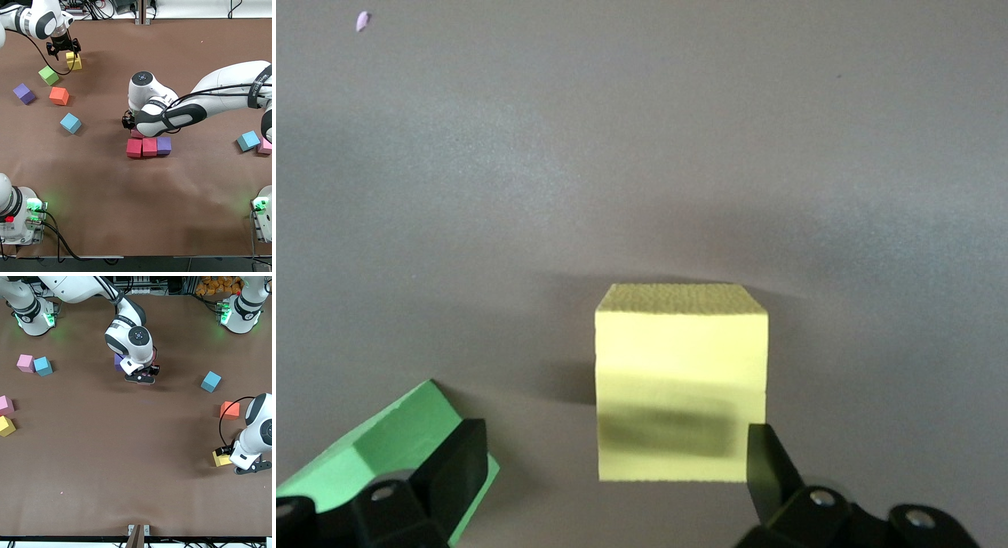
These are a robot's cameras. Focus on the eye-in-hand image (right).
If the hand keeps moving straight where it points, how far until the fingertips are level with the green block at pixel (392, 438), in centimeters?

Roughly 1.9 centimeters ahead of the tips.

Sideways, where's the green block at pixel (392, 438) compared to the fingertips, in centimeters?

Around 9.6 centimeters to the left.

